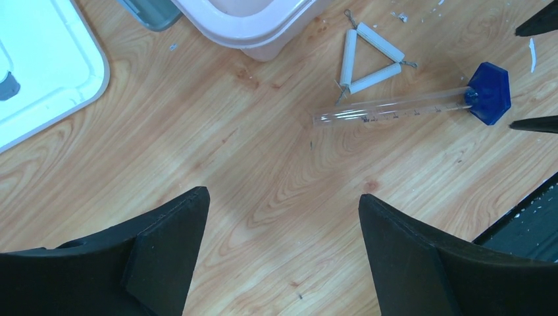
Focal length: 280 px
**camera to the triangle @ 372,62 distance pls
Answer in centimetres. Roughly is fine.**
29

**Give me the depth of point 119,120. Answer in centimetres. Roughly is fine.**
29

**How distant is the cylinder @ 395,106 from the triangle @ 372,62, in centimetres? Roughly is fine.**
5

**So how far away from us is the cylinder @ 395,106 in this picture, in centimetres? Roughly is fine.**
29

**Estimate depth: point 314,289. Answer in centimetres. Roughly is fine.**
30

